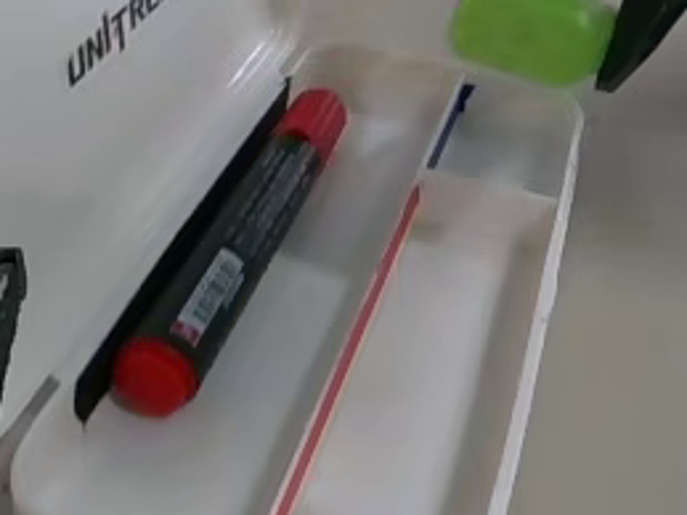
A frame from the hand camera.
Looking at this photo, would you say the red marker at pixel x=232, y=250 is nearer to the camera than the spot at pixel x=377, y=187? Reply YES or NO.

YES

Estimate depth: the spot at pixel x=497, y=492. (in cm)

Close to 19.9cm.

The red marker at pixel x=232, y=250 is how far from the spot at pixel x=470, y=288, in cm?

Roughly 6.1cm in a straight line.

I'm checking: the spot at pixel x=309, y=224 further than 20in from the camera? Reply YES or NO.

NO

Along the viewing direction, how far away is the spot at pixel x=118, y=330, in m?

About 0.223m.

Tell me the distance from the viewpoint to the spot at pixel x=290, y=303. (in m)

Around 0.251m.

